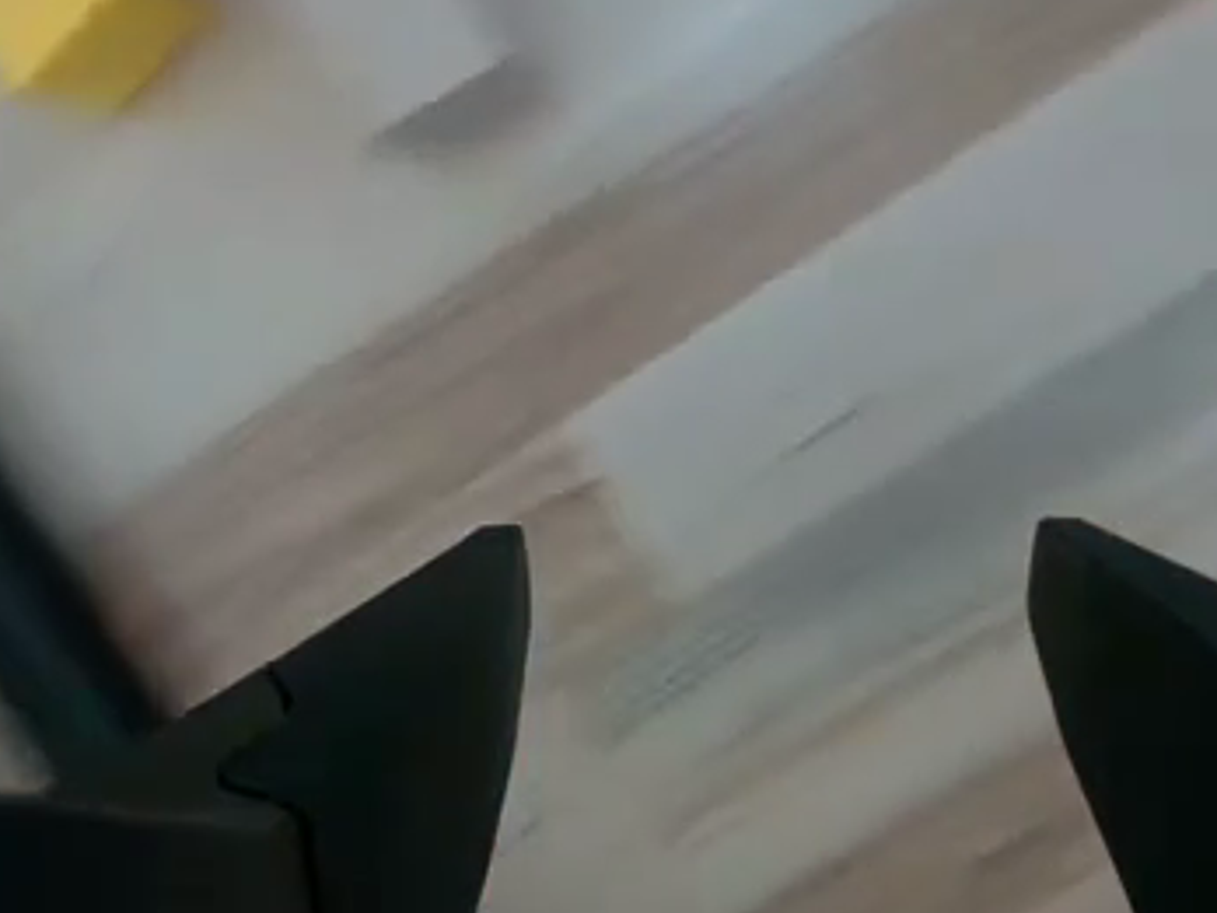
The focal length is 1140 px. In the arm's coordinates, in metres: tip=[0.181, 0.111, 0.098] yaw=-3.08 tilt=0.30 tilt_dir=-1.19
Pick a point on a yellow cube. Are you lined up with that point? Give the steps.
Yellow cube: pixel (57, 1)
Spot straight below the gripper: (784, 442)
Error right in the picture ~ -0.128 m
Error up in the picture ~ 0.082 m
Picture right, in the arm's axes = (cos(yaw), sin(yaw)) = (cos(-3.08), sin(-3.08)) = (-0.998, -0.062)
Picture up, in the arm's axes = (-sin(yaw), cos(yaw)) = (0.062, -0.998)
Move = error right * picture right + error up * picture up = -0.128 * (-0.998, -0.062) + 0.082 * (0.062, -0.998) = (0.133, -0.074) m
New position = tip + move = (0.181, 0.111) + (0.133, -0.074) = (0.314, 0.037) m
Length of the move = sqrt(0.133**2 + (-0.074)**2) = 0.152 m
Lined up (within 0.02 m)? 0.152 >= 0.02, so no
